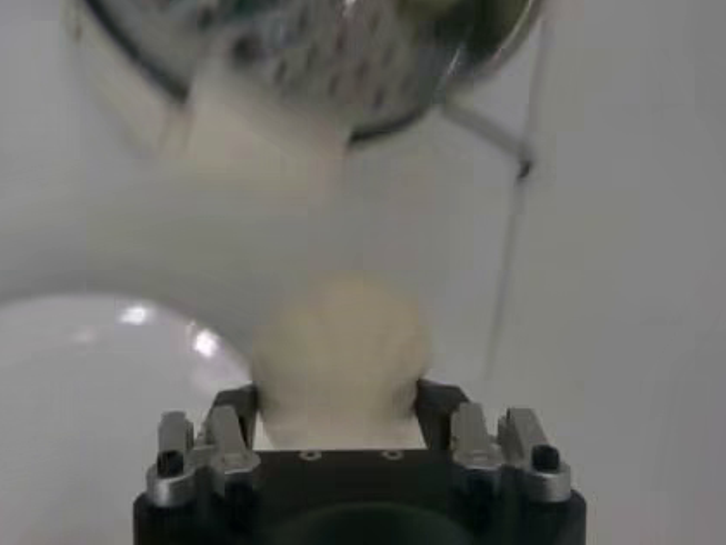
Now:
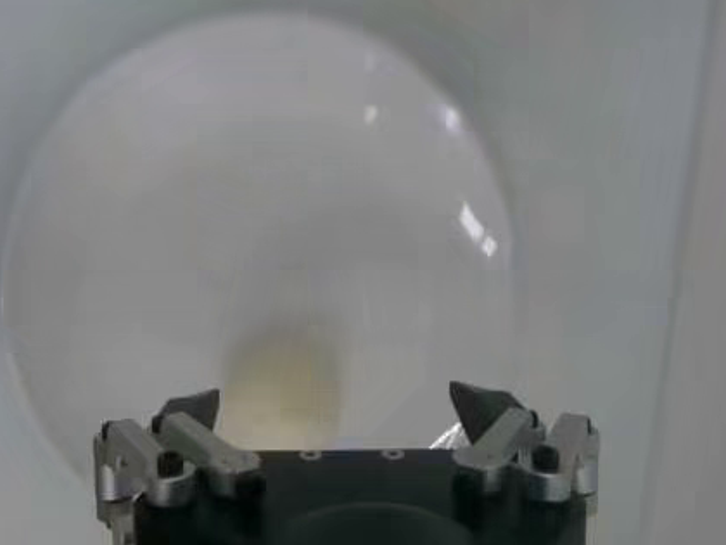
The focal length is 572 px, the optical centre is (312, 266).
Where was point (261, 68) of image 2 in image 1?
[81, 326]
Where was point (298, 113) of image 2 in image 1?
[112, 360]
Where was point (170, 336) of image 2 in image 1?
out of view
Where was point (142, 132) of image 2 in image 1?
out of view
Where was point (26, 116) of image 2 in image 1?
out of view
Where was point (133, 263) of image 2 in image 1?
out of view
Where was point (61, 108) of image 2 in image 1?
out of view
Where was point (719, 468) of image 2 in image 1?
out of view
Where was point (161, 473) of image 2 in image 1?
on the gripper
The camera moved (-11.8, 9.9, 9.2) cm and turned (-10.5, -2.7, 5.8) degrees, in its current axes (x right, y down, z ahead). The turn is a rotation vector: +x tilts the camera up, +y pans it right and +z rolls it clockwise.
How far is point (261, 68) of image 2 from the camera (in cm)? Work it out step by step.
Same point in image 1: (81, 326)
Lens distortion: small
With the camera's turn undone = (81, 326) rotated by (10.5, 2.7, -5.8) degrees = (115, 242)
Parallax in y = 242 - 68 = 174 px
Pixels from centre = 242 - 266 = -24 px
Depth = (focal length * move down - pixels from centre * move ahead) / parallax = (572 * 9.9 - (-24) * 9.2) / 174 = (5662.8 - (-220.8)) / 174 = 5883.6 / 174 = 33.8 cm
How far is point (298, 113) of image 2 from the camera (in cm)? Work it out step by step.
Same point in image 1: (112, 360)
Lens distortion: small
With the camera's turn undone = (112, 360) rotated by (10.5, 2.7, -5.8) degrees = (150, 272)
Parallax in y = 272 - 113 = 159 px
Pixels from centre = 272 - 266 = 6 px
Depth = (focal length * move down - pixels from centre * move ahead) / parallax = (572 * 9.9 - 6 * 9.2) / 159 = (5662.8 - 55.2) / 159 = 5607.6 / 159 = 35.3 cm
